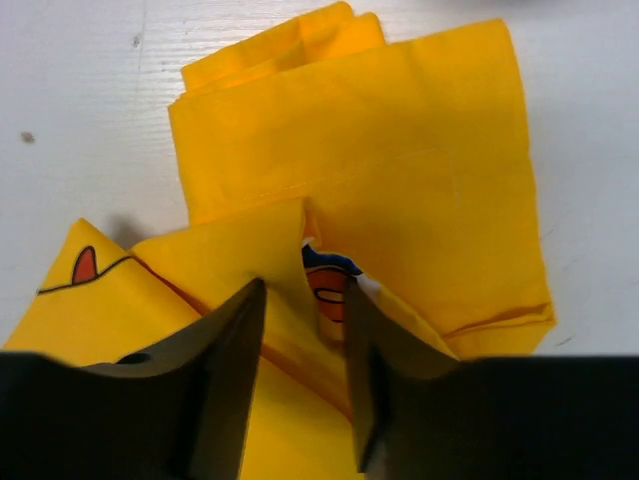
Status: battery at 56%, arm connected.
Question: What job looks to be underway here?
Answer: Handling cloth, perhaps folding or unfolding it.

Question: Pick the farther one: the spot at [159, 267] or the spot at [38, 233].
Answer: The spot at [38, 233].

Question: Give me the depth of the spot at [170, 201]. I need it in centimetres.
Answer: About 19.2 centimeters.

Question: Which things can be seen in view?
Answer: Yellow printed fabric, a whitish surface and dark gripper fingers.

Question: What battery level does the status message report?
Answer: 56%

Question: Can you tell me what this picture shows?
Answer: A dark two-fingered gripper is over a rumpled, partly folded yellow cloth with cartoon-style printing, on a whitish surface.

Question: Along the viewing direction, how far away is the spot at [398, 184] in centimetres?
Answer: About 16.5 centimeters.

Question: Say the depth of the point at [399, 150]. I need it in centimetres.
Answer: About 16.1 centimeters.

